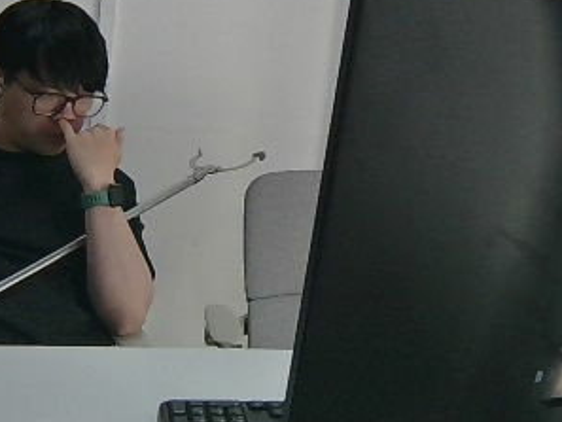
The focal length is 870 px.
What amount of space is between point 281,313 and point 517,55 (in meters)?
1.267

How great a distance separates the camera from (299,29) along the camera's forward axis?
229.6 centimetres

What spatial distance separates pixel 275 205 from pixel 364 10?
1280 millimetres

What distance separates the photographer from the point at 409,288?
505mm

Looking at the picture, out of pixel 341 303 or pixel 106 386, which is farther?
pixel 106 386

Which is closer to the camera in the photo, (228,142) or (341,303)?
(341,303)

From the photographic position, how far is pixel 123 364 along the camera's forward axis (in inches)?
40.72

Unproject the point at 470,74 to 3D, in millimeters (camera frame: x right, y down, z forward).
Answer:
(106, -76, 480)

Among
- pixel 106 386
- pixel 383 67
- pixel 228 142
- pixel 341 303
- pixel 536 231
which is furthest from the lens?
pixel 228 142

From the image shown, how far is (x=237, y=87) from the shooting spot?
2297 mm

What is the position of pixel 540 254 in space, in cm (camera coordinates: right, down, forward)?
(16.1, 2.7, 53.9)

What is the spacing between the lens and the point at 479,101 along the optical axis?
48.7 cm

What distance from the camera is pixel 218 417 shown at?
888mm

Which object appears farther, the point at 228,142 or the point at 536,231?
the point at 228,142

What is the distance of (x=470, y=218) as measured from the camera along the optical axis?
0.507 m

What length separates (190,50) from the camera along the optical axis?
2.246m

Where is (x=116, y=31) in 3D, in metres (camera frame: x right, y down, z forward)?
(-0.412, -0.451, 2.192)

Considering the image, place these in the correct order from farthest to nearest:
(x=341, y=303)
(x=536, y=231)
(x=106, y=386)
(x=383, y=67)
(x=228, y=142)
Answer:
1. (x=228, y=142)
2. (x=106, y=386)
3. (x=536, y=231)
4. (x=341, y=303)
5. (x=383, y=67)

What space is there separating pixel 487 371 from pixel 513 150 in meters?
0.143

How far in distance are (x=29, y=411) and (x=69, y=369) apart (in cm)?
11.2

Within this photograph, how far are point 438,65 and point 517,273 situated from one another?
0.148 m

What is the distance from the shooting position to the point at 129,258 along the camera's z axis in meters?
1.473

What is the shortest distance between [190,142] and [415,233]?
184.6 cm
